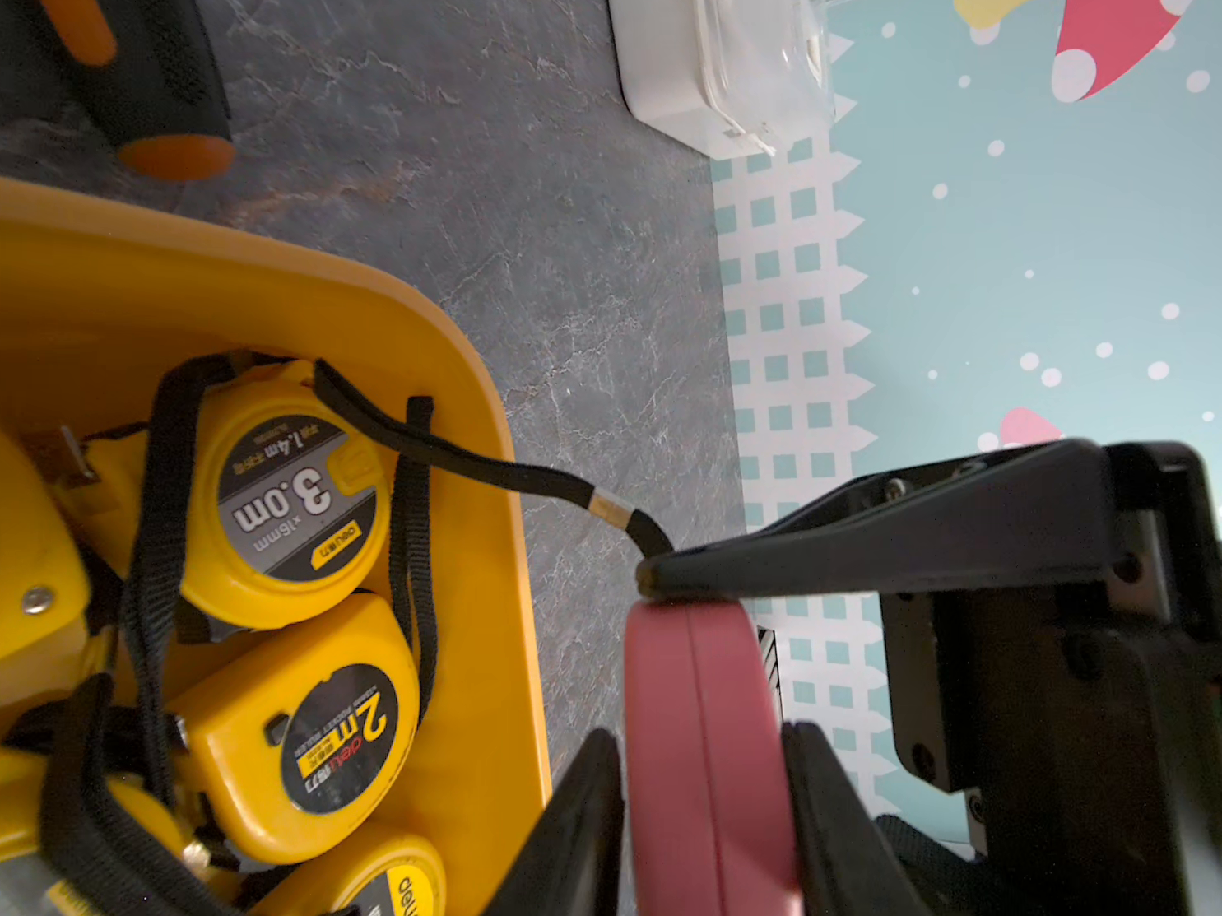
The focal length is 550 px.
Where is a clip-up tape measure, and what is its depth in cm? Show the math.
Location: (298, 725)
Edge pixels: (255, 647), (364, 820)
Size in the image = sqrt((364 - 255)^2 + (820 - 647)^2) = 204 px
Physical size: about 5.7 cm
Depth = focal length * physical size / size in the image = 550 * 5.7 / 204 = 15.4 cm
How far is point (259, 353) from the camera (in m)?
0.143
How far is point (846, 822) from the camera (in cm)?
7.1
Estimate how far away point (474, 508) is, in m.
0.172
